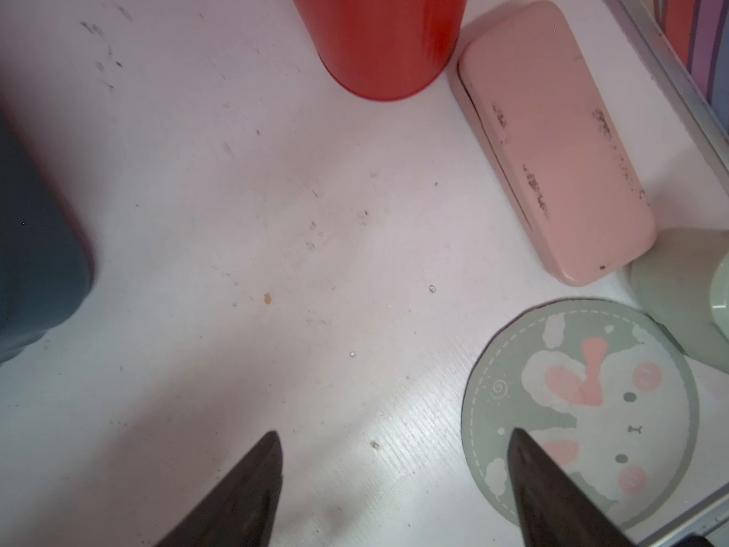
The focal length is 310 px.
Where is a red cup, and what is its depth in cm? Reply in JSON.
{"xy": [383, 42], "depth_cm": 16.7}
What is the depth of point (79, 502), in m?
0.252
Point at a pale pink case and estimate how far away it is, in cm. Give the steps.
Location: (572, 185)
Opposite edges: (495, 26), (614, 269)
Apparent size = sqrt((614 - 495)^2 + (269 - 26)^2) = 271 px
Actual size: about 16.6 cm
Distance from the camera = focal length * actual size / apparent size = 310 * 16.6 / 271 = 19.0 cm
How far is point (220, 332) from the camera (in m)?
0.240
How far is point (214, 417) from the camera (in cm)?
24.4
